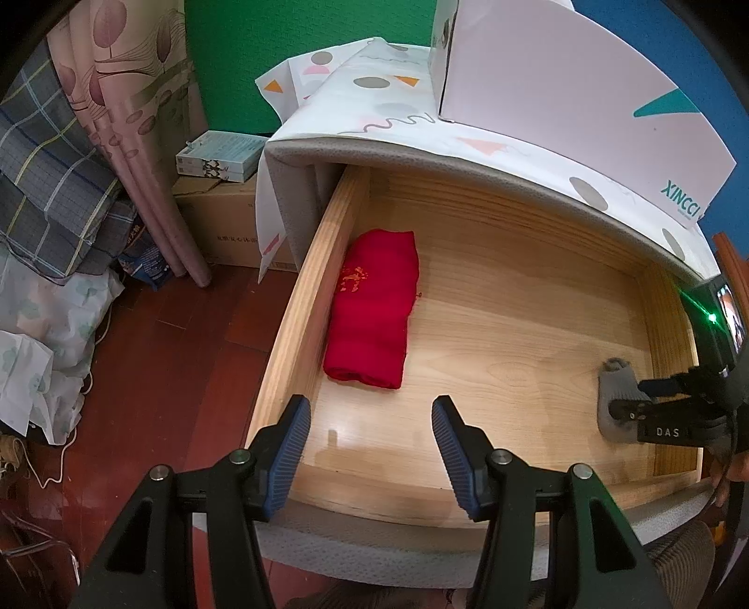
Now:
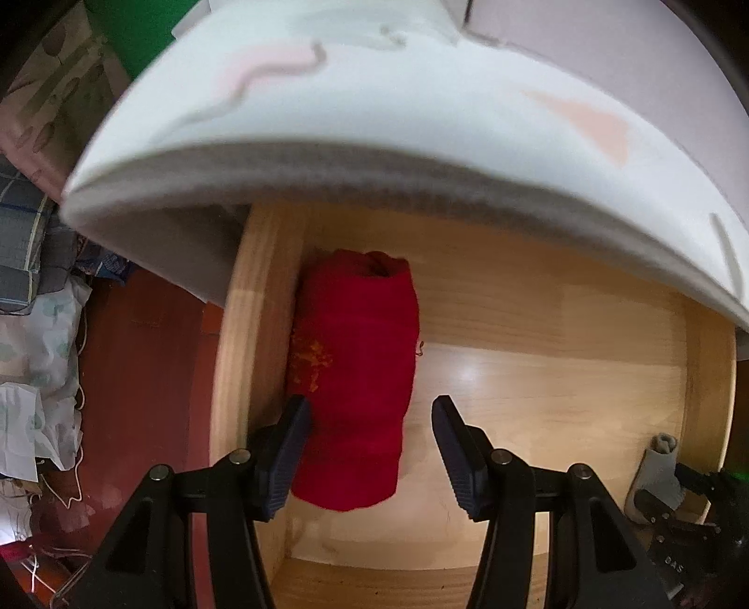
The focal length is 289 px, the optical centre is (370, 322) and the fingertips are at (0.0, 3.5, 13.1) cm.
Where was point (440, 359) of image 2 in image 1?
[434, 309]
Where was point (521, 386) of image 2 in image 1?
[496, 335]
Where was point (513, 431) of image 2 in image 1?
[491, 364]
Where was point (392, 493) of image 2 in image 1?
[397, 387]
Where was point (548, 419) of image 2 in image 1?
[519, 357]
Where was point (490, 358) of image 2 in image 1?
[471, 313]
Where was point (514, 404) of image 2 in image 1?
[490, 345]
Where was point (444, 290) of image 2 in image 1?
[438, 270]
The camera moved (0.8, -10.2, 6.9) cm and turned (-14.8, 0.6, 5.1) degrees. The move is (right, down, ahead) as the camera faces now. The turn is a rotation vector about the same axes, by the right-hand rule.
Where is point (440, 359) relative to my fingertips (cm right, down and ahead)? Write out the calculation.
Same point in image 1: (434, 309)
Lens distortion: small
Without the rotation = (434, 309) rotated by (14.8, -0.6, -5.1) degrees = (429, 226)
Disparity in y = 226 - 359 = -133 px
Pixels from centre = 226 - 322 = -96 px
Depth = (focal length * move down - pixels from centre * move ahead) / disparity = (289 * (-10.2) - (-96) * 6.9) / (-133) = (-2947.8 - (-662.4)) / (-133) = -2285.4 / (-133) = 17.2 cm
Right of the camera = (x - centre x) * depth / focal length = (440 - 370) * 17.2 / 289 = 4.2 cm
Down from the camera = (y - centre y) * depth / focal length = (359 - 322) * 17.2 / 289 = 2.2 cm
Offset = (right, down, depth) - fingertips = (4.2, 2.2, 17.2) - (0.0, 3.5, 13.1) = (4.2, -1.3, 4.1) cm
If I closed now, would that point be between the fingertips? no
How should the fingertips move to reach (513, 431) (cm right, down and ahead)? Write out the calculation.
Same point in image 1: (491, 364)
Lens distortion: too large to triangulate
Estimated depth: about 16.0 cm
Right of the camera: about 9.3 cm
Down from the camera: about 7.0 cm
Offset = (right, down, depth) - fingertips = (9.3, 7.0, 16.0) - (0.0, 3.5, 13.1) = (9.3, 3.5, 2.9) cm
If I closed now, would that point be between the fingertips? no
